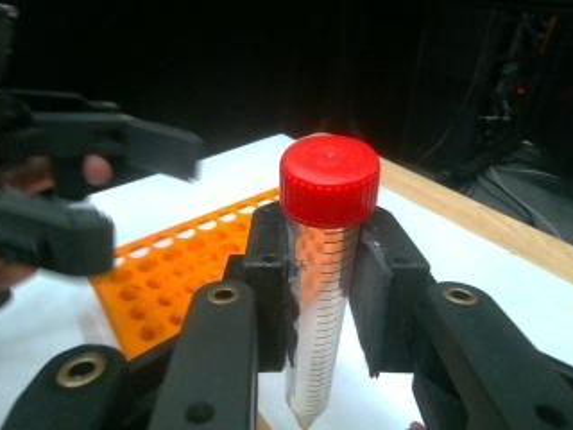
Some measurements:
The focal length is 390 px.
**From the camera's viewpoint, is the point at 310,49 closer in than the point at 81,72?**
no

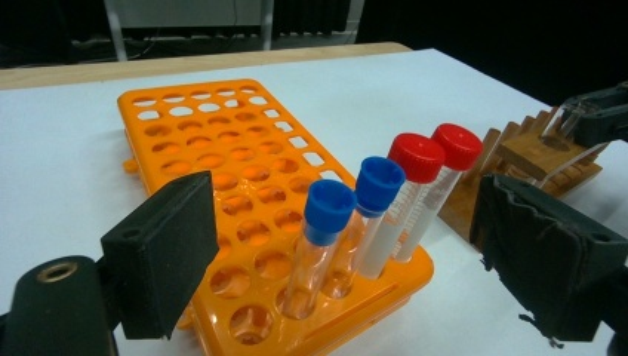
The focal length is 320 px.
**From the camera's viewpoint, is the point at 273,205 closer in than the point at 64,73?**
yes

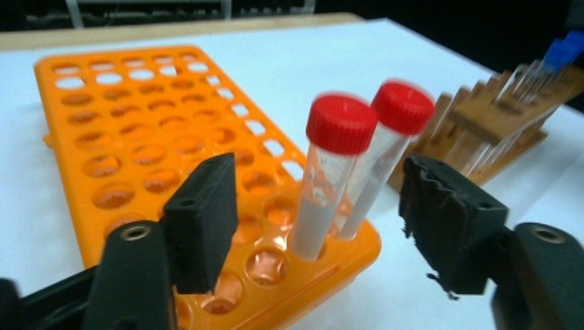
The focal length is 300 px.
**From the camera's viewpoint, is the point at 373,237 closer in than the point at 306,182?**
no

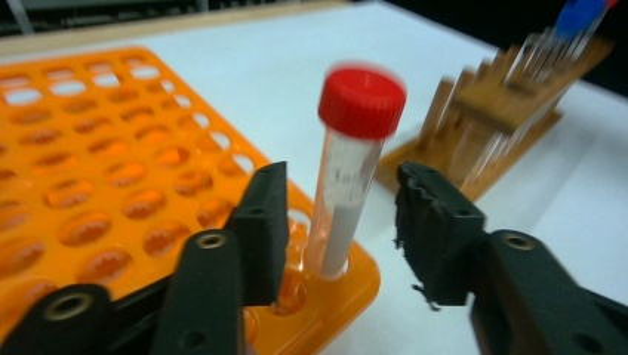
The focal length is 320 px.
**From the camera's viewpoint, is the point at 526,256 closer in than the point at 21,207?**
yes

